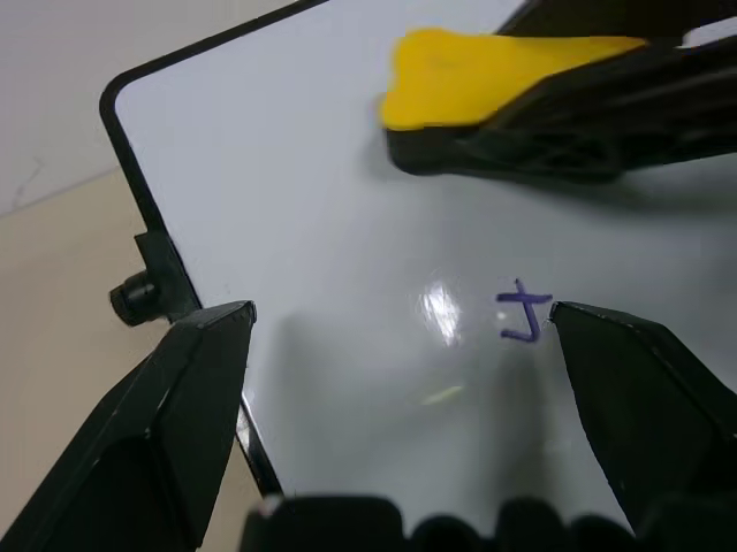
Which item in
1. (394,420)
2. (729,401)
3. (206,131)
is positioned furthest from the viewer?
(206,131)

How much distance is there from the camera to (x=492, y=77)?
11.7cm

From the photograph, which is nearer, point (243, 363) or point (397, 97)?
point (243, 363)

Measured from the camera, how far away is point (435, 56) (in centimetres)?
12.3

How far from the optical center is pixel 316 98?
145mm

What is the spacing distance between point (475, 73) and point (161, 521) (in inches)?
4.71

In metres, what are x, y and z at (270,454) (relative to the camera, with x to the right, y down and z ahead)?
(-0.024, 0.043, 0.110)

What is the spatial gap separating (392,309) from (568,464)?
0.057 m

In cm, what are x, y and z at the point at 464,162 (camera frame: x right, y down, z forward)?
(2.8, -3.3, 13.0)

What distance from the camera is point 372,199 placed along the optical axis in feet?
0.437

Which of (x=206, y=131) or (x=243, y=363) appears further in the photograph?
(x=206, y=131)

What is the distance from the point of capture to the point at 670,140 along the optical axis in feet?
0.300

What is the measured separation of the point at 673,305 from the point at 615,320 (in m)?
0.054

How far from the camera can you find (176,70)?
14.8 cm

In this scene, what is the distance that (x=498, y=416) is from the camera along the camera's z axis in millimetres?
113

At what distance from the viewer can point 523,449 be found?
110 millimetres

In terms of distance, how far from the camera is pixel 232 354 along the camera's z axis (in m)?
0.090

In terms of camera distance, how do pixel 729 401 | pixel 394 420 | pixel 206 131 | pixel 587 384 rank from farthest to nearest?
pixel 206 131, pixel 394 420, pixel 587 384, pixel 729 401

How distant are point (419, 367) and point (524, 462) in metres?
0.034

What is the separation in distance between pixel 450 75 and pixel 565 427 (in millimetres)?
95

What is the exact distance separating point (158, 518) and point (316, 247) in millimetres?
78

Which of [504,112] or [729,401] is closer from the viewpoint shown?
[729,401]

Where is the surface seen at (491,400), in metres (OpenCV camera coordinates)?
(0.031, 0.031, 0.114)
